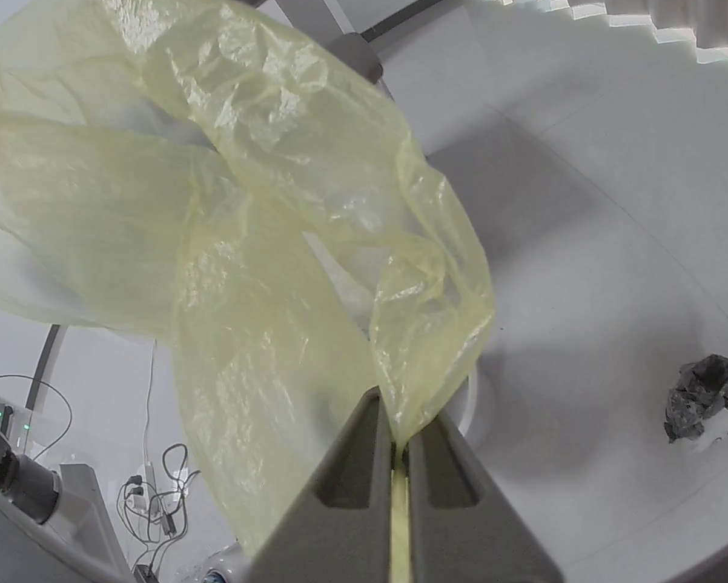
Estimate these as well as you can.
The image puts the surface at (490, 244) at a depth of 626 mm.
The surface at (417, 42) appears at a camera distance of 1360 mm.
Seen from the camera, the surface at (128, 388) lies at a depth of 1215 mm.
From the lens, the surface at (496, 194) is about 672 mm away.
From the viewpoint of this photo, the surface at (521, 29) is 931 mm away.
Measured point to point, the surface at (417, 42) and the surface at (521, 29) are 636 mm apart.
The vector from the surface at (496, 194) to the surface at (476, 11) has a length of 1466 mm.
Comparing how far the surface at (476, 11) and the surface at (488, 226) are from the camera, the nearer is the surface at (488, 226).
